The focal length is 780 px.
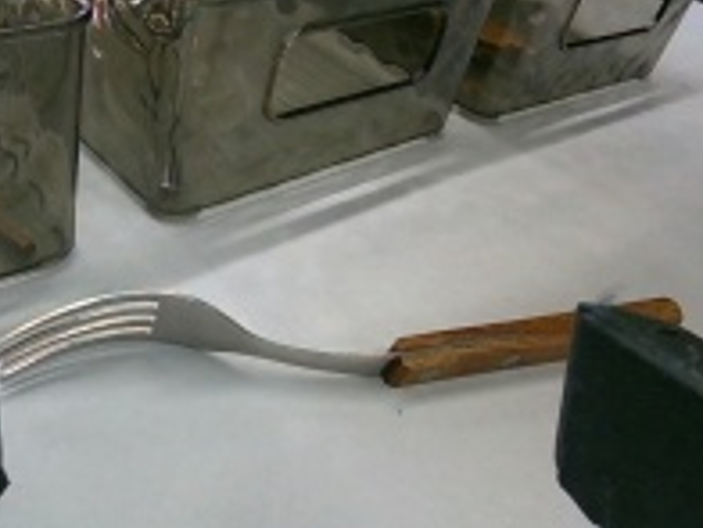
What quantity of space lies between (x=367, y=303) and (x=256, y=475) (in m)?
0.078

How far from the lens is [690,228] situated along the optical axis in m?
0.336

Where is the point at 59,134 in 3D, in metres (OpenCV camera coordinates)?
(-0.077, -0.034, 0.198)

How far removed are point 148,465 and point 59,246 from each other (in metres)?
0.079

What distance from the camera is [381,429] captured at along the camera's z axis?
0.208 meters

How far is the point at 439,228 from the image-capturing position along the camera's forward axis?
0.291m

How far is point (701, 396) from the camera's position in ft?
0.267

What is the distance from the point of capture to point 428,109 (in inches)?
12.91

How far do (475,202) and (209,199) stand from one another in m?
0.107

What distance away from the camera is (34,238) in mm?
212

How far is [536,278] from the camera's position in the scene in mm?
282

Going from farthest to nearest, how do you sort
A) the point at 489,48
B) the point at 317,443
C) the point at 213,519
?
the point at 489,48, the point at 317,443, the point at 213,519

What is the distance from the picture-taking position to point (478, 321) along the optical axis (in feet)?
0.837

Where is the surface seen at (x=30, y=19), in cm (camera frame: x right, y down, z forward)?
(-8.9, -6.8, 20.8)

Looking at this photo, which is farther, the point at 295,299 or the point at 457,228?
the point at 457,228

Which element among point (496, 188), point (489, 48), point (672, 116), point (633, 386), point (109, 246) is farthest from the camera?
point (672, 116)

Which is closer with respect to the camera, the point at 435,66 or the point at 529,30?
the point at 435,66

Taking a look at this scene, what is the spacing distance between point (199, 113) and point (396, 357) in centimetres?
9.3

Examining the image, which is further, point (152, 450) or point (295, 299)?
point (295, 299)

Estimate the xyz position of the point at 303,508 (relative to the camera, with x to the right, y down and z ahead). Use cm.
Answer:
(-1.2, 5.7, 18.2)

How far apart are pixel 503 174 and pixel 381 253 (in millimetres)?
88

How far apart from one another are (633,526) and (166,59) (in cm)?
17.8

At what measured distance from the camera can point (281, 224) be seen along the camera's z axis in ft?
0.882
